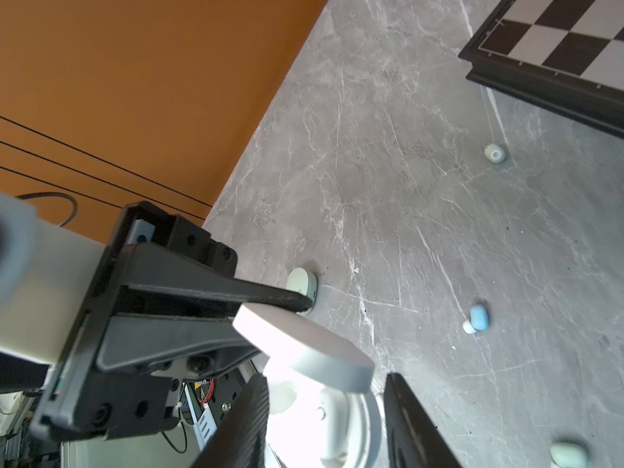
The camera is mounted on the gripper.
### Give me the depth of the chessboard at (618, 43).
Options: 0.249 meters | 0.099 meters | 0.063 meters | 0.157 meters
0.249 meters

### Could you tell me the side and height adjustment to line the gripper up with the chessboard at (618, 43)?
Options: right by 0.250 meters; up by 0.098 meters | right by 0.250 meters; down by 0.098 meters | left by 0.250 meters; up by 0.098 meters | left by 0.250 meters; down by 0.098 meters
right by 0.250 meters; up by 0.098 meters

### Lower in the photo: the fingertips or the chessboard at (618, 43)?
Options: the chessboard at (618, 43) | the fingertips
the fingertips

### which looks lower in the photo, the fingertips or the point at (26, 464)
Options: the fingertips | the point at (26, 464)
the point at (26, 464)

